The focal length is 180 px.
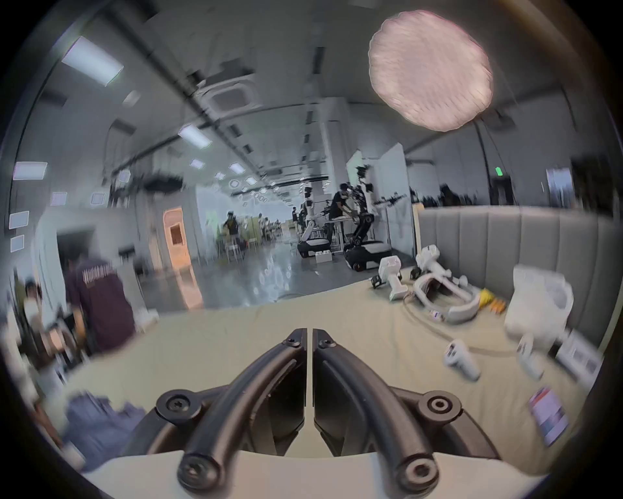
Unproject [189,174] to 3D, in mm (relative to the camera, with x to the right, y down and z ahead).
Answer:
(-4857, -2957, 5851)

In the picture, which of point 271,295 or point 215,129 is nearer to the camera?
point 271,295

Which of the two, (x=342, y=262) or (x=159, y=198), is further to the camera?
(x=159, y=198)

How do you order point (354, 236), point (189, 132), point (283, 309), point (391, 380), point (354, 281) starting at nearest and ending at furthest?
point (391, 380)
point (283, 309)
point (354, 281)
point (354, 236)
point (189, 132)

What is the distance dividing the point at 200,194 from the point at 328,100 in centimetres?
546.5

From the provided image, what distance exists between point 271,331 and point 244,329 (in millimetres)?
136

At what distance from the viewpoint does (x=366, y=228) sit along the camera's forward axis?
2629mm

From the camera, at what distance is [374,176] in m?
3.421

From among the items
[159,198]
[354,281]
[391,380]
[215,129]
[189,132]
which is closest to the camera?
[391,380]

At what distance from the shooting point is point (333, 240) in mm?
4257

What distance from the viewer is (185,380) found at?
0.402 m

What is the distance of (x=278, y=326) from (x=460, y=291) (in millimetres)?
715

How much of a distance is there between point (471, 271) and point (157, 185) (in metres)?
7.771

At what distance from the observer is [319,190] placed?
688.7cm

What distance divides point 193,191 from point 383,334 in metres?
7.436

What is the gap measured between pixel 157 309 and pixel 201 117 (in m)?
4.008

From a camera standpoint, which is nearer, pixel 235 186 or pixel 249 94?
pixel 249 94

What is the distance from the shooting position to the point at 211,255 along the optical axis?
243.44 inches

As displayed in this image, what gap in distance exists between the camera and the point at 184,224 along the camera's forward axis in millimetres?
5945

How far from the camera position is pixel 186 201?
19.081 ft

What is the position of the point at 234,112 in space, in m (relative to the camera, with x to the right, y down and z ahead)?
(-1.519, -2.685, 2.736)

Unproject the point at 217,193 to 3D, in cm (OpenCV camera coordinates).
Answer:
(-378.8, -224.1, 654.5)

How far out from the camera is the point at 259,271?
3.728 metres
